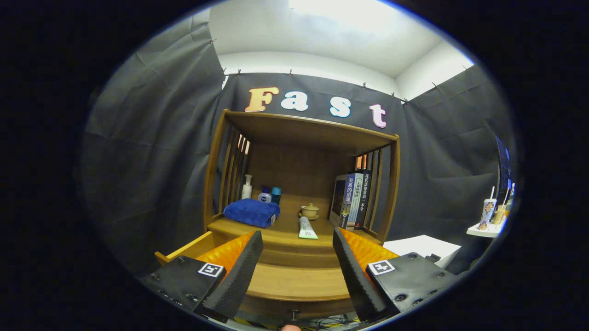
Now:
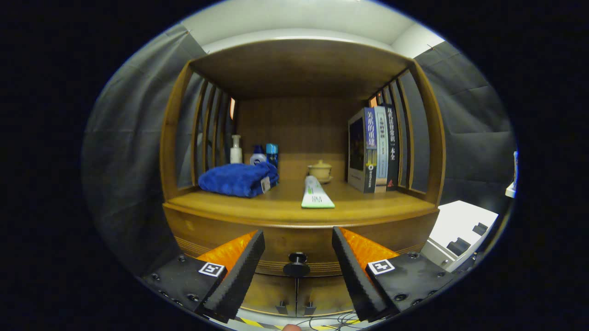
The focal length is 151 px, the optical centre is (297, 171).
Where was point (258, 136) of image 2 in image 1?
[265, 177]
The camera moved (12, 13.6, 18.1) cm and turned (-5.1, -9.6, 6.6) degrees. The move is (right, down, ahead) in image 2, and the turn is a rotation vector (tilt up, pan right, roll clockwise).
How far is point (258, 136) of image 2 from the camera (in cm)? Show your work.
Match in image 1: (265, 177)
Lens distortion: too large to triangulate
Estimated depth ≈ 56.7 cm
